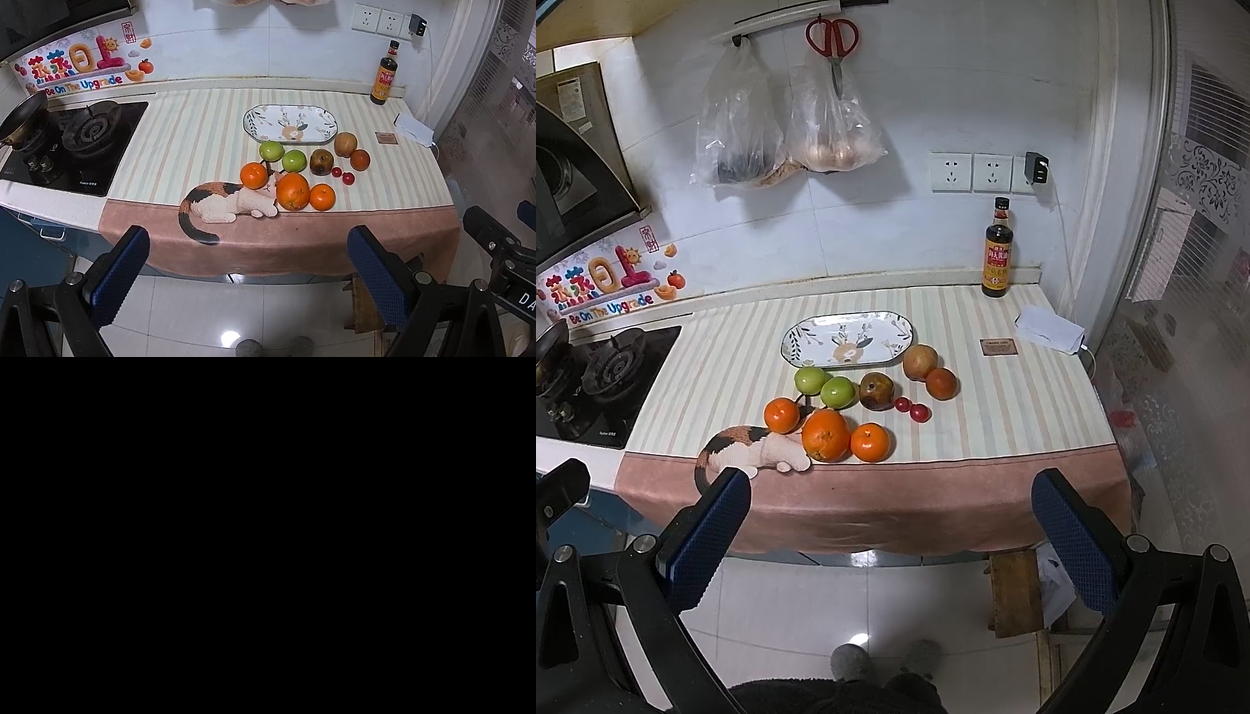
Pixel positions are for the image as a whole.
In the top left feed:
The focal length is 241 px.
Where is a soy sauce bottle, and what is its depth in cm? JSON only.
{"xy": [385, 74], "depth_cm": 68.3}
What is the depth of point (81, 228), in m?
0.522
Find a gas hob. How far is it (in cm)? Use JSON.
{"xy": [78, 145], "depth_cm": 66.8}
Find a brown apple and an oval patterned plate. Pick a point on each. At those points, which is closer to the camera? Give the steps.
Brown apple: at (321, 161), depth ≈ 56.4 cm
Oval patterned plate: at (290, 123), depth ≈ 71.4 cm
Depths: 56.4 < 71.4
Closer to the camera: brown apple
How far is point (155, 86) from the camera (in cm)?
84.3
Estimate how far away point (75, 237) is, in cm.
60.3
